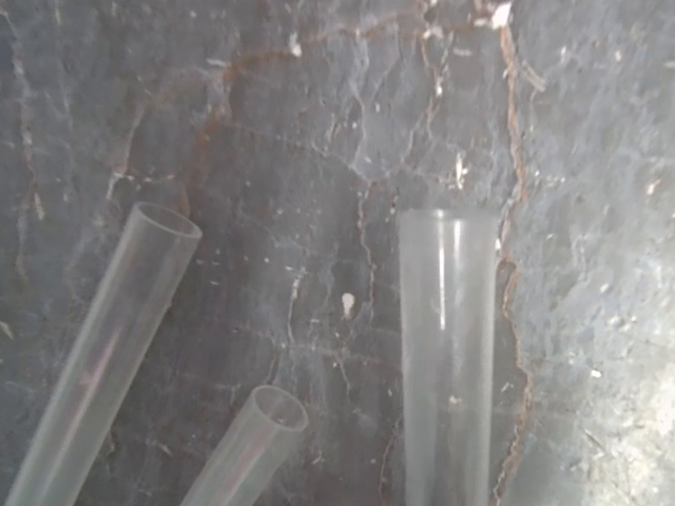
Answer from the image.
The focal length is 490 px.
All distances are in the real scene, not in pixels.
Input: Based on this photo, what's the distance between the point at (x=563, y=255) and the point at (x=74, y=157)?
Output: 0.123 m
Input: If I drew a straight line from the point at (x=554, y=282) to the point at (x=572, y=199), how long would it be?
Output: 0.018 m
Input: hey which is further back, the point at (x=554, y=282) or the point at (x=1, y=309)
Output: The point at (x=1, y=309)
Input: Camera-to-point at (x=563, y=255) range?
Output: 0.105 m
